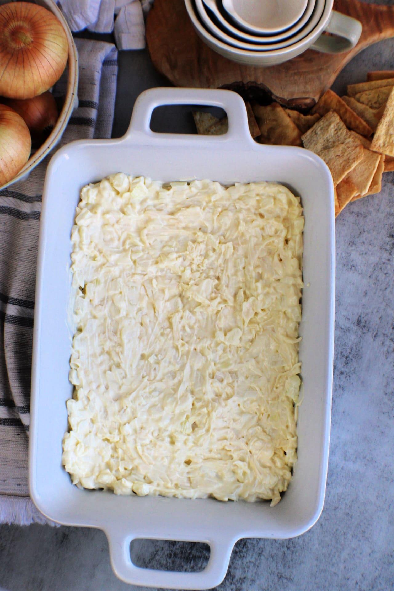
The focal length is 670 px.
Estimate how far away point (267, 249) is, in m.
0.597
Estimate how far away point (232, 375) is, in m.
0.588
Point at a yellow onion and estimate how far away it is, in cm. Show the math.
Location: (36, 113)
Edges: (5, 98), (52, 129)
Span in the image = sqrt((52 - 5)**2 + (129 - 98)**2) = 56 px
Real span ~ 5.0 cm
Distance from the camera = focal length * real span / span in the image = 670 * 5.0 / 56 = 59.8 cm
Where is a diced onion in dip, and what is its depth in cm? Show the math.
Location: (185, 339)
Edges: (181, 495), (188, 183)
Span in the image = sqrt((188 - 181)**2 + (495 - 183)**2) = 312 px
Real span ~ 27.3 cm
Distance from the camera = focal length * real span / span in the image = 670 * 27.3 / 312 = 58.6 cm
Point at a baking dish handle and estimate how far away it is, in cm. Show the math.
Location: (194, 99)
Edges: (131, 116), (246, 114)
Span in the image = sqrt((246 - 131)**2 + (116 - 114)**2) = 115 px
Real span ~ 9.4 cm
Distance from the camera = focal length * real span / span in the image = 670 * 9.4 / 115 = 54.8 cm
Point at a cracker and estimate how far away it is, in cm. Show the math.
Location: (334, 145)
Edges: (318, 120), (350, 170)
Span in the image = sqrt((350 - 318)**2 + (170 - 120)**2) = 59 px
Real span ~ 5.4 cm
Distance from the camera = focal length * real span / span in the image = 670 * 5.4 / 59 = 61.3 cm
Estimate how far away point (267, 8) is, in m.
0.597
